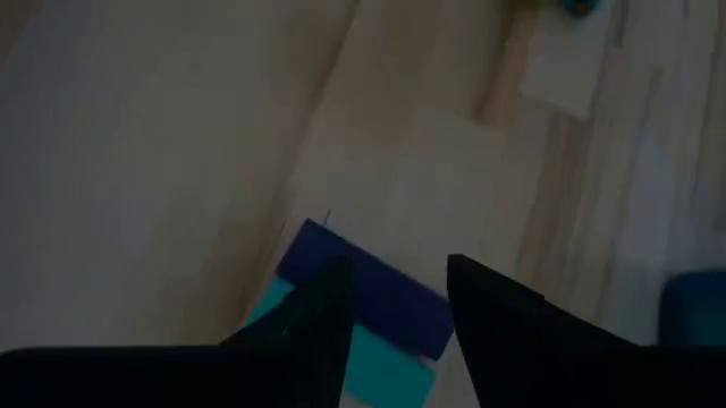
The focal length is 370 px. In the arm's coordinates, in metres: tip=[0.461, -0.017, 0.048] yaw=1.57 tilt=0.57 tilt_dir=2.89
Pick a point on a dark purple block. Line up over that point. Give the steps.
Dark purple block: at (399, 309)
Where the gripper would land: (376, 271)
Error right in the picture ~ 0.010 m
Error up in the picture ~ -0.015 m
Picture right, in the arm's axes = (cos(yaw), sin(yaw)) = (cos(1.57), sin(1.57)) = (0.001, 1.000)
Picture up, in the arm's axes = (-sin(yaw), cos(yaw)) = (-1.000, 0.001)
Move = error right * picture right + error up * picture up = 0.010 * (0.001, 1.000) + (-0.015) * (-1.000, 0.001) = (0.015, 0.010) m
Target = tip + move = (0.461, -0.017) + (0.015, 0.010) = (0.476, -0.007) m
Length of the move = sqrt(0.015**2 + 0.010**2) = 0.018 m
Lined up before the move (within 0.02 m)? 0.018 < 0.02, so yes
